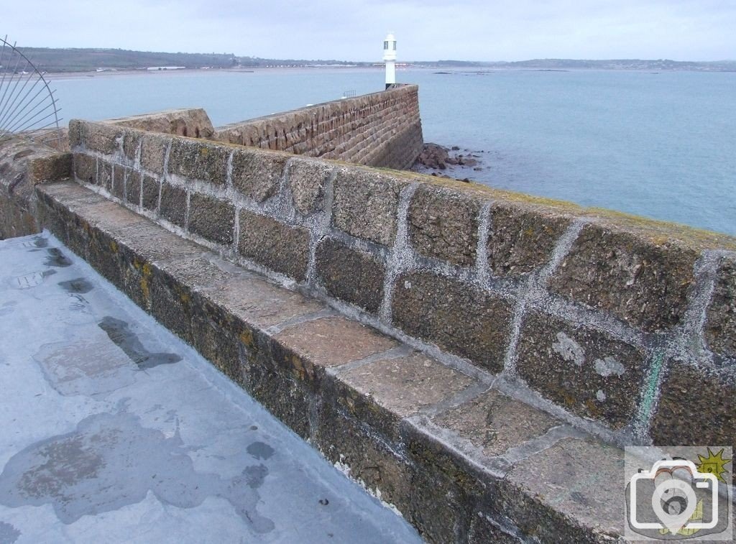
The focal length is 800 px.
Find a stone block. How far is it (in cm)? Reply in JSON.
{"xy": [627, 276], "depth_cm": 313.8}
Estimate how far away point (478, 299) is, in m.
3.328
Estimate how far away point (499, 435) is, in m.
3.196
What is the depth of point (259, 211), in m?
3.830
